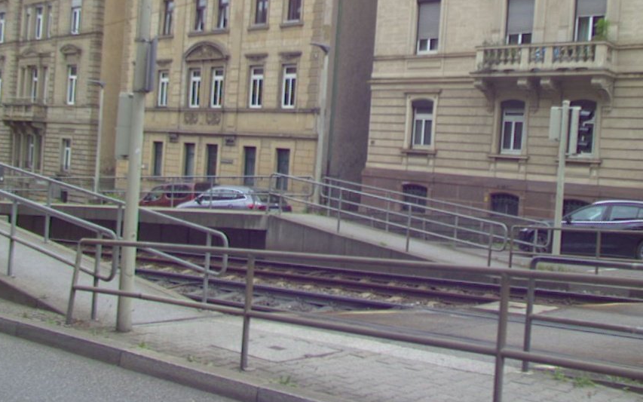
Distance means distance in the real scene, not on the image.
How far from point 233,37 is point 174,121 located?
214 inches

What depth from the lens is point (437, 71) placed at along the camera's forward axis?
26684 mm

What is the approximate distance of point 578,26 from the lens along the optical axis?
77.3ft

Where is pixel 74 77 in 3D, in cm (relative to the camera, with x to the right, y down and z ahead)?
(-1463, -713, 4442)

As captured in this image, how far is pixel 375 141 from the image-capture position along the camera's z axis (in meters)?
28.5

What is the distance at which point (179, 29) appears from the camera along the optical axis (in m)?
36.7

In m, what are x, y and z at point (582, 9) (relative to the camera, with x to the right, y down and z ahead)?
(8.21, -5.86, 23.36)

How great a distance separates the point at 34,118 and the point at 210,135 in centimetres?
1603

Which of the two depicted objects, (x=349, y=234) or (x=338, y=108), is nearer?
(x=349, y=234)

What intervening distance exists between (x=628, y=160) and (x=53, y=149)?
33598mm

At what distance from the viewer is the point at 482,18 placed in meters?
25.5

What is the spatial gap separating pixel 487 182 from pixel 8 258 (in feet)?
60.1

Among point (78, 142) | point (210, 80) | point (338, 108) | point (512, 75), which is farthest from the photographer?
point (78, 142)

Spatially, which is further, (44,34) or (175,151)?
(44,34)

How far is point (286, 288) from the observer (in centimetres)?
1266

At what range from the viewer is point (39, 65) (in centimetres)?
4617

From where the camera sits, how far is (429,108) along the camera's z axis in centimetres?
2716

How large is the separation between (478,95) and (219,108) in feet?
44.0

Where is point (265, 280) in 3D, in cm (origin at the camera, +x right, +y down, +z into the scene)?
(-99, 138, 1352)

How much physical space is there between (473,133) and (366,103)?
8309 millimetres

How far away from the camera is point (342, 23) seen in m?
31.4

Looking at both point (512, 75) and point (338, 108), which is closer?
point (512, 75)

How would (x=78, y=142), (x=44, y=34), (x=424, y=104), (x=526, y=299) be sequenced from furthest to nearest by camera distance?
(x=44, y=34)
(x=78, y=142)
(x=424, y=104)
(x=526, y=299)
